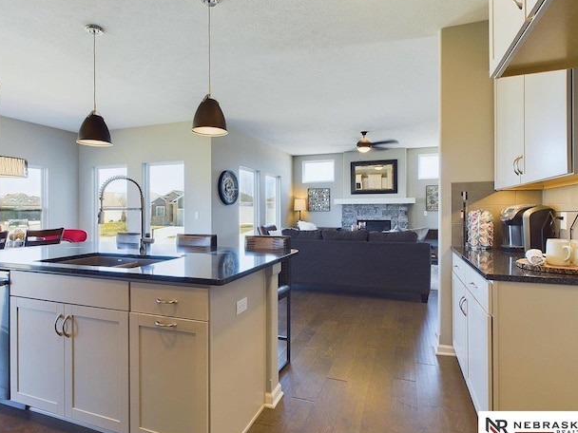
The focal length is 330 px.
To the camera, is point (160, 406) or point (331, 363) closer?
point (160, 406)

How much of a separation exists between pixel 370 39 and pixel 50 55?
3.02m

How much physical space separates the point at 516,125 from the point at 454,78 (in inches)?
32.7

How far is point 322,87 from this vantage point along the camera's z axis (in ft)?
13.4

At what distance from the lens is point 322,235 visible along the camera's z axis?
4890mm

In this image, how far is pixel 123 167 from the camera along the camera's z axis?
6.18 meters

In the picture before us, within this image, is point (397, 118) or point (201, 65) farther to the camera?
point (397, 118)

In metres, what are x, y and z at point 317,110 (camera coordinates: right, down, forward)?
(0.44, -1.61, 5.01)

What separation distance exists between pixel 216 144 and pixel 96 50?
2.61 metres

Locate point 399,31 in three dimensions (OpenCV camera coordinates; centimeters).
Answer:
(94, -157, 279)

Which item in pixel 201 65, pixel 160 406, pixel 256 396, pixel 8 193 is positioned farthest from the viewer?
pixel 8 193

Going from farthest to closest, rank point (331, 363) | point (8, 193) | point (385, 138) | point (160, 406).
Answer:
point (385, 138) > point (8, 193) > point (331, 363) > point (160, 406)

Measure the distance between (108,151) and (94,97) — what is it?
242cm

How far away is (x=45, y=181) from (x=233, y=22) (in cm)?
505

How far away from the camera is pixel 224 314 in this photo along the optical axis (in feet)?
5.33

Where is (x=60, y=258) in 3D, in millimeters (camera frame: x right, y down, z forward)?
(-1481, 273, 2156)

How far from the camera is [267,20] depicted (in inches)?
103

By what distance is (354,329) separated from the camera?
3387mm

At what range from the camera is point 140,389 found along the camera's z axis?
165 centimetres

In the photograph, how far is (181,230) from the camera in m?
5.96

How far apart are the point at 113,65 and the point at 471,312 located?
389 centimetres

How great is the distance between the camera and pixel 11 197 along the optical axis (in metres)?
5.30

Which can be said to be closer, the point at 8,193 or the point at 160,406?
the point at 160,406
